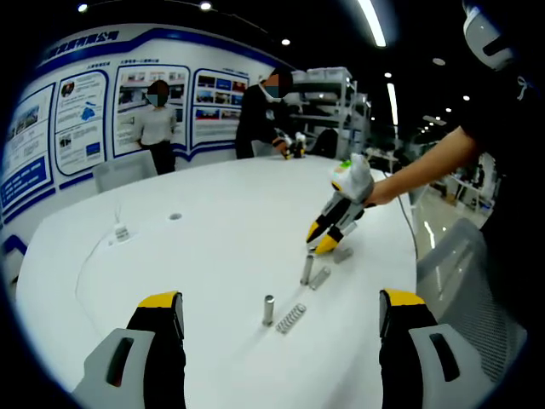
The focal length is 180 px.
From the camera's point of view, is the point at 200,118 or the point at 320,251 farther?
the point at 200,118

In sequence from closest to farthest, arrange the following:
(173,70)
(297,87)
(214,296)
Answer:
(214,296)
(173,70)
(297,87)

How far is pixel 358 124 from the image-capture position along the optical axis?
2931 millimetres

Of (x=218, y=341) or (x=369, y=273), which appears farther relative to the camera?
(x=369, y=273)

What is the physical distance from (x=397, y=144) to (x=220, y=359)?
545.7cm

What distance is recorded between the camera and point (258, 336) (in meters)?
0.193

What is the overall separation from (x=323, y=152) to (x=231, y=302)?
223.3 cm

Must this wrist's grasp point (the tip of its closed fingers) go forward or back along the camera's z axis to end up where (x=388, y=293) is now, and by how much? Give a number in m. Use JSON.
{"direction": "back", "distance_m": 0.029}

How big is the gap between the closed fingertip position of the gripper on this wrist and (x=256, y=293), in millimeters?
168

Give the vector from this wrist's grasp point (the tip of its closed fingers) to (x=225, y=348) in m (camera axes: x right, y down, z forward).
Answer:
(-0.070, 0.116, 0.054)

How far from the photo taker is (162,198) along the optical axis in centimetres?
56.6

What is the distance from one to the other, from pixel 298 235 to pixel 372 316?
0.252 m

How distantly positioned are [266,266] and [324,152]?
2.128 metres

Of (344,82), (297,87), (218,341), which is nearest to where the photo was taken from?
(218,341)

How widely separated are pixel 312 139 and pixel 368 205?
2378 mm

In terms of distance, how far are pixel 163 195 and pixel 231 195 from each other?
0.918ft

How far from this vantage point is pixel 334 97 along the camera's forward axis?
2.946 metres

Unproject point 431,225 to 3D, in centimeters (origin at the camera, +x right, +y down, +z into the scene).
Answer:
(232.3, 25.0, 199.5)

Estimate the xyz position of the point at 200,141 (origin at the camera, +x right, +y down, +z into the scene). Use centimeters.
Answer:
(-102.3, -88.4, 210.9)

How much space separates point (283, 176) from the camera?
36.14 inches

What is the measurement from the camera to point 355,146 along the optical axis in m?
3.043

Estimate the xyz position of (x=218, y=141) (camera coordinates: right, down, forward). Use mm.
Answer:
(-839, -955, 2316)

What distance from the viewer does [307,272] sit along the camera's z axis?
0.900 ft

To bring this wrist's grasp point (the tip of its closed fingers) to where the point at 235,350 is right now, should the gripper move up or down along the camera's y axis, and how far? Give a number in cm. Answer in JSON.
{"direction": "down", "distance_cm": 11.8}

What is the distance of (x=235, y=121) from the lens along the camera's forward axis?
7.902 feet

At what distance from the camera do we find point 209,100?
1.946 meters

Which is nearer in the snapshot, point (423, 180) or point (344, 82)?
point (423, 180)
